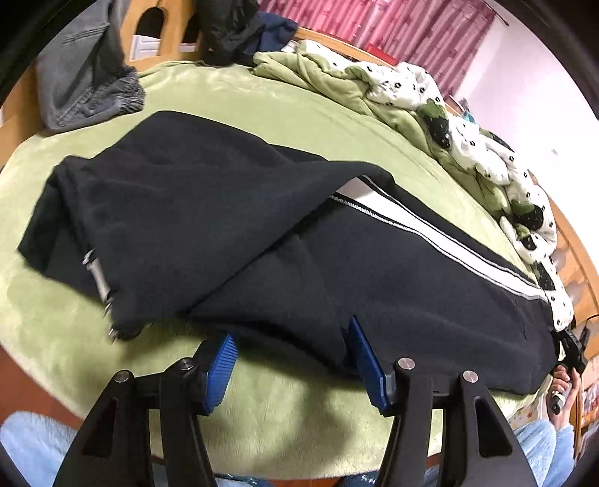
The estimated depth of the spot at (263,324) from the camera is 11.5 centimeters.
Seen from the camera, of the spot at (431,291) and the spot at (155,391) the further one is the spot at (431,291).
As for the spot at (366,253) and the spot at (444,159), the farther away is the spot at (444,159).
